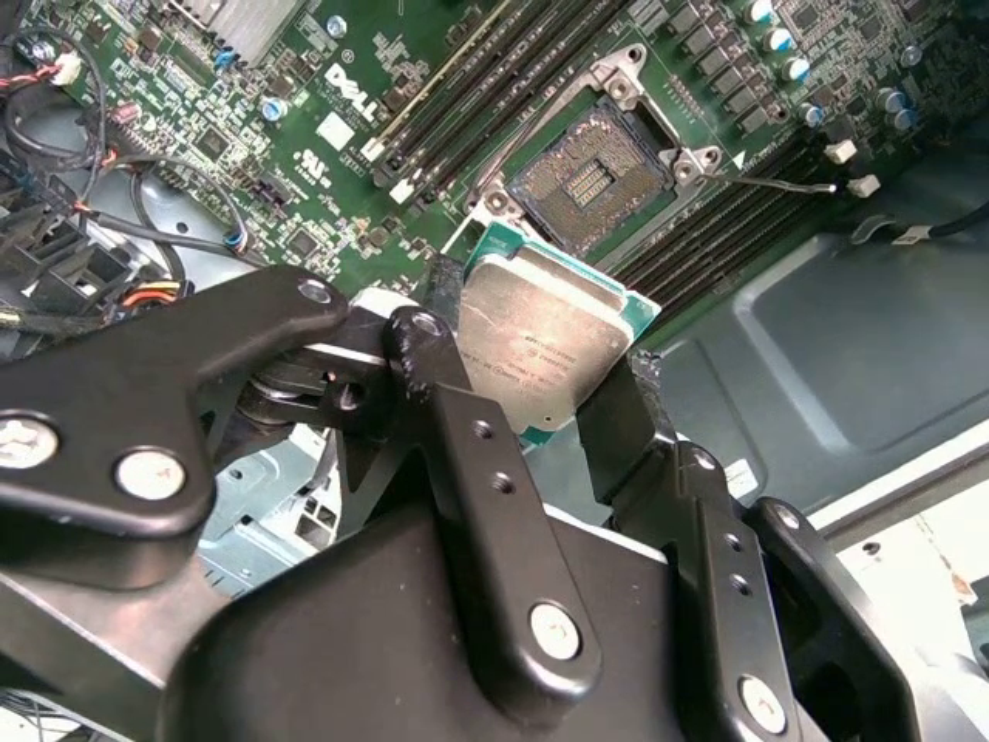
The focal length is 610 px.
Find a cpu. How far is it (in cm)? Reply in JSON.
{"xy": [541, 348], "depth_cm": 14.6}
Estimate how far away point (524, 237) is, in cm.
14.4
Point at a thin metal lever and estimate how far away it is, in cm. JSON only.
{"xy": [773, 181], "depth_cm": 27.2}
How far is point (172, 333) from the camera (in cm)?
8.3
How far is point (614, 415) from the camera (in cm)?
14.1
